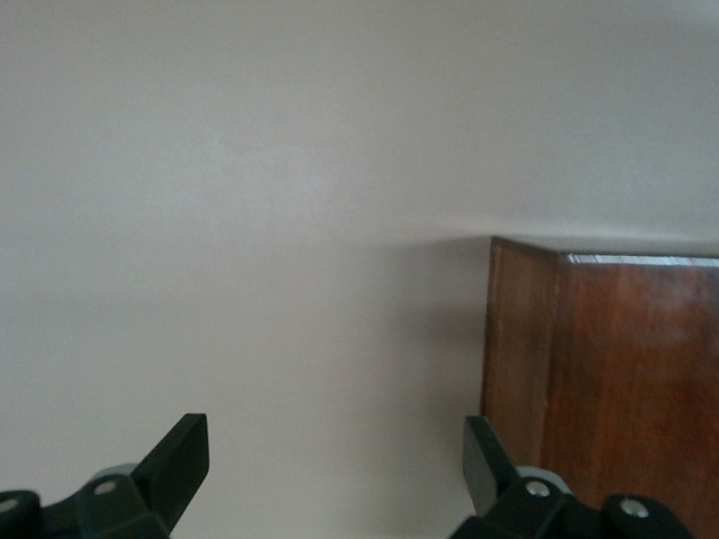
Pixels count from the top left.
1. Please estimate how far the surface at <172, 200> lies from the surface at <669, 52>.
~0.595 meters
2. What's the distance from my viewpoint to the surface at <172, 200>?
~0.534 meters
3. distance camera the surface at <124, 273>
~0.551 meters
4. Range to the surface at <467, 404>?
~0.547 meters
